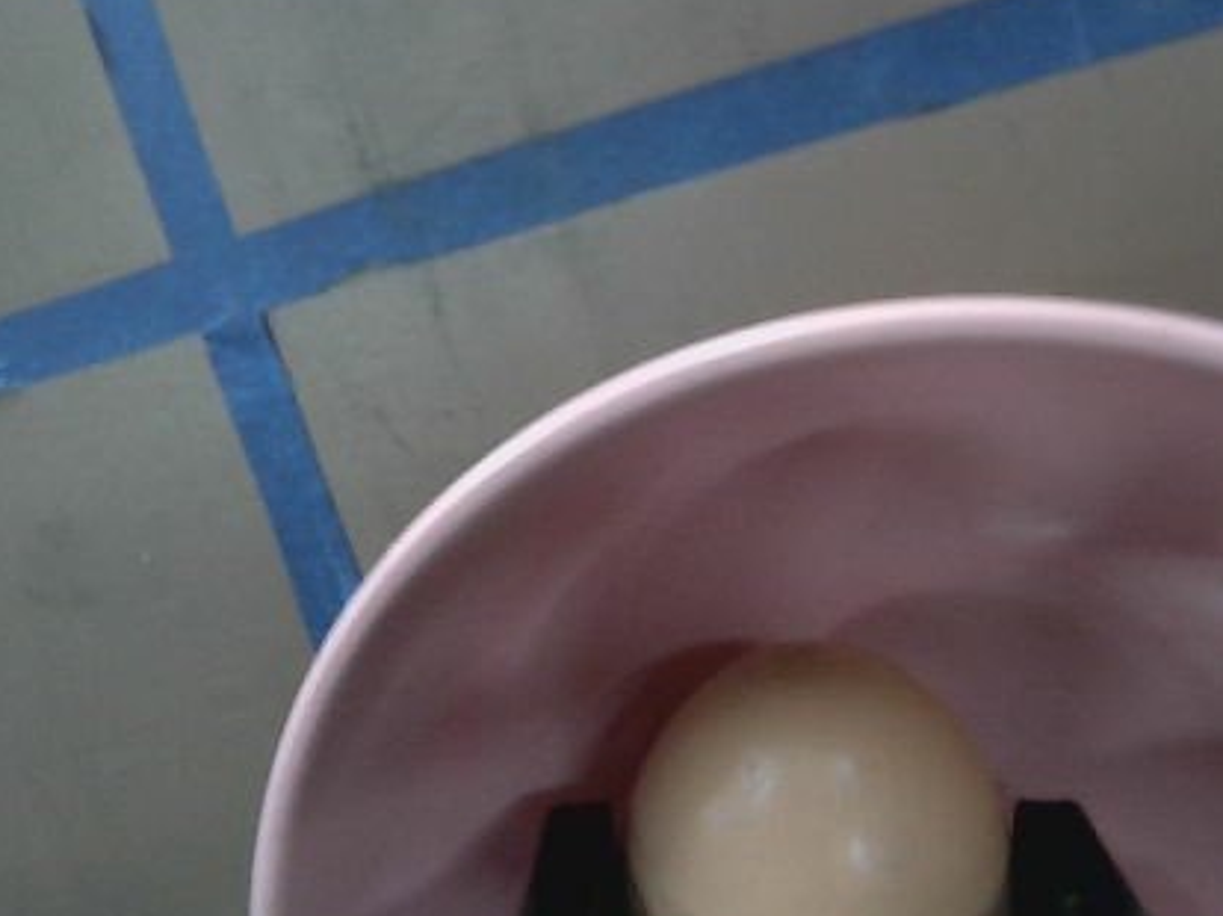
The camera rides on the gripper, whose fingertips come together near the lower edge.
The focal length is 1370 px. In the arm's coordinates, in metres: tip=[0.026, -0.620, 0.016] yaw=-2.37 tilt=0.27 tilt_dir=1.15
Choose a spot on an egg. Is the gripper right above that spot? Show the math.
Egg: at (816, 817)
Where the gripper would land: (808, 882)
Offset right in the image ≈ 0.005 m
Offset up in the image ≈ 0.021 m
Image right, in the arm's axes = (cos(yaw), sin(yaw)) = (cos(-2.37), sin(-2.37)) = (-0.717, -0.697)
Image up, in the arm's axes = (-sin(yaw), cos(yaw)) = (0.697, -0.717)
Move = offset right · image right + offset up · image up = 0.005 · (-0.717, -0.697) + 0.021 · (0.697, -0.717) = (0.011, -0.019) m
Goal = tip + move = (0.026, -0.620) + (0.011, -0.019) = (0.037, -0.639) m
Distance to move = √(0.011² + (-0.019)²) = 0.022 m
Lined up (within 0.02 m)? 0.022 ≥ 0.02, so no
